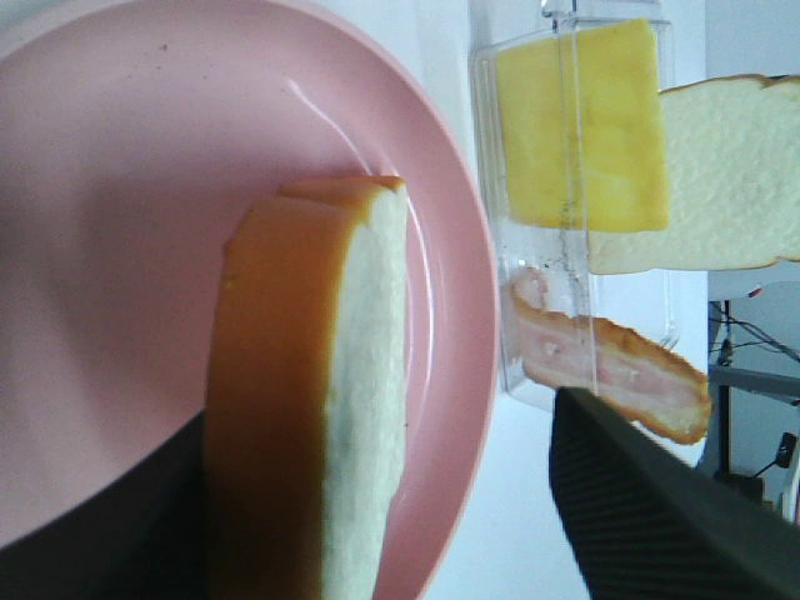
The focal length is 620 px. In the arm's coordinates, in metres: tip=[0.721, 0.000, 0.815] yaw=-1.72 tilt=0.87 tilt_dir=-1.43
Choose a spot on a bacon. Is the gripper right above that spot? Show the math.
Bacon: pixel (659, 393)
Where the gripper would land: (177, 356)
Gap right in the picture ≈ 0.172 m
Gap up in the picture ≈ -0.036 m
Picture right, in the arm's axes = (cos(yaw), sin(yaw)) = (cos(-1.72), sin(-1.72)) = (-0.149, -0.989)
Picture up, in the arm's axes = (-sin(yaw), cos(yaw)) = (0.989, -0.149)
Move = gap right × picture right + gap up × picture up = 0.172 × (-0.149, -0.989) + (-0.036) × (0.989, -0.149) = (-0.061, -0.165) m
Goal = tip + move = (0.721, 0.000) + (-0.061, -0.165) = (0.660, -0.165) m
Distance to move = √((-0.061)² + (-0.165)²) = 0.176 m
Lined up (within 0.02 m)? 0.176 ≥ 0.02, so no
